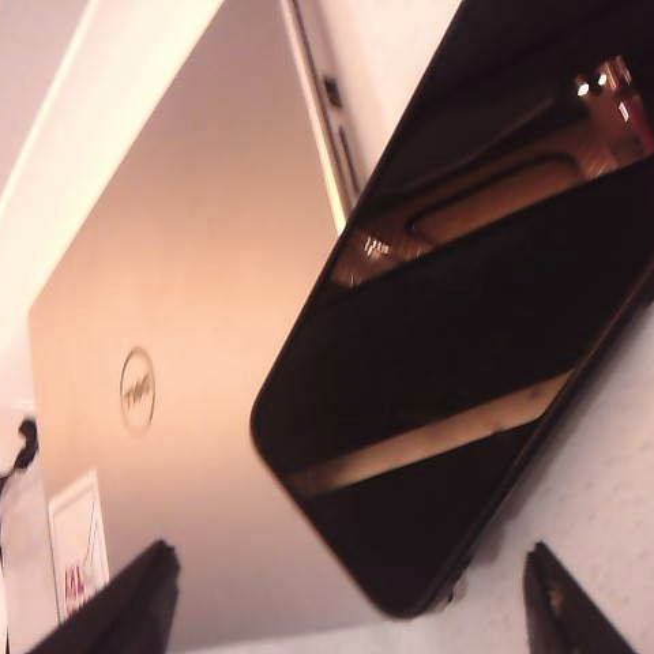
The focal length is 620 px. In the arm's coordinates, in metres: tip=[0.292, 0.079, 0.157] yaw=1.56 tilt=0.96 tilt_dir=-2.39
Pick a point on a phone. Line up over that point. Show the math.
Phone: pixel (568, 146)
Where the gripper would land: (601, 504)
Offset right in the picture ≈ 0.003 m
Offset up in the picture ≈ 0.083 m
Picture right, in the arm's axes = (cos(yaw), sin(yaw)) = (cos(1.56), sin(1.56)) = (0.011, 1.000)
Picture up, in the arm's axes = (-sin(yaw), cos(yaw)) = (-1.000, 0.011)
Move = offset right × picture right + offset up × picture up = 0.003 × (0.011, 1.000) + 0.083 × (-1.000, 0.011) = (-0.083, 0.004) m
Goal = tip + move = (0.292, 0.079) + (-0.083, 0.004) = (0.209, 0.083) m
Length of the move = √((-0.083)² + 0.004²) = 0.083 m
Lined up before the move (within 0.02 m)? 0.083 ≥ 0.02, so no
